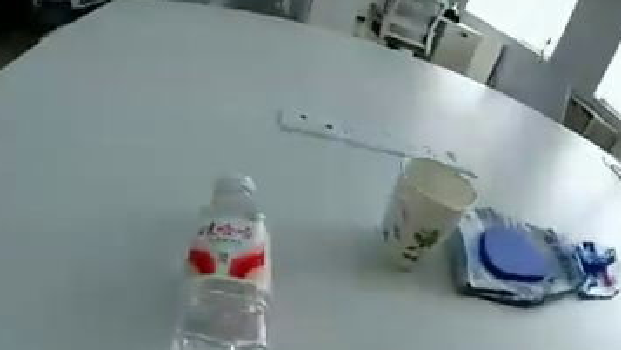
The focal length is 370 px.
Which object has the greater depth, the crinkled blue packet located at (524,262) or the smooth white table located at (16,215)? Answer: Between the smooth white table located at (16,215) and the crinkled blue packet located at (524,262), the one that lies farther from the camera is the crinkled blue packet.
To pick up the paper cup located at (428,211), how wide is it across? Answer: The physical width of the paper cup located at (428,211) comes out to 5.6 centimeters.
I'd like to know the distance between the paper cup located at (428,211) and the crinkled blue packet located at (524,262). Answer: Taking depth into account, the paper cup located at (428,211) and the crinkled blue packet located at (524,262) are 18.8 centimeters apart.
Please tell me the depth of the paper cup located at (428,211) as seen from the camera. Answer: The range from the camera to the paper cup located at (428,211) is 26.6 centimeters.
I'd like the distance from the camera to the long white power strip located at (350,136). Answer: Seen from the camera, the long white power strip located at (350,136) lies at a depth of 46.2 centimeters.
